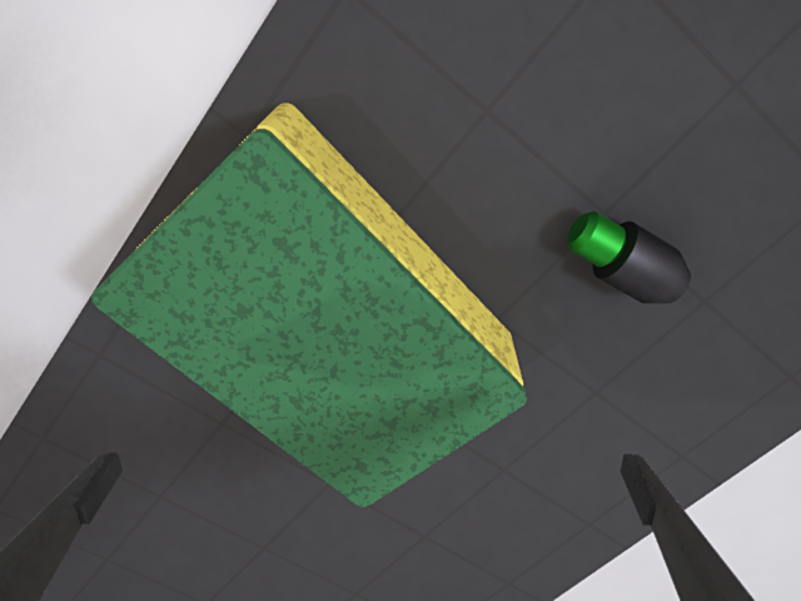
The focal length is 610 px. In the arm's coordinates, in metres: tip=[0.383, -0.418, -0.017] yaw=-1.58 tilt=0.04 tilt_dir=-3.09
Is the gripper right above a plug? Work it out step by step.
Plug: at (630, 258)
Where the gripper would land: (381, 351)
Error right in the picture ≈ 0.071 m
Error up in the picture ≈ 0.021 m
Picture right, in the arm's axes = (cos(yaw), sin(yaw)) = (cos(-1.58), sin(-1.58)) = (-0.009, -1.000)
Picture up, in the arm's axes = (-sin(yaw), cos(yaw)) = (1.000, -0.009)
Move = error right × picture right + error up × picture up = 0.071 × (-0.009, -1.000) + 0.021 × (1.000, -0.009) = (0.020, -0.071) m
Target = tip + move = (0.383, -0.418) + (0.020, -0.071) = (0.403, -0.489) m
Length of the move = √(0.020² + (-0.071)²) = 0.074 m
Lined up (within 0.02 m)? 0.074 ≥ 0.02, so no
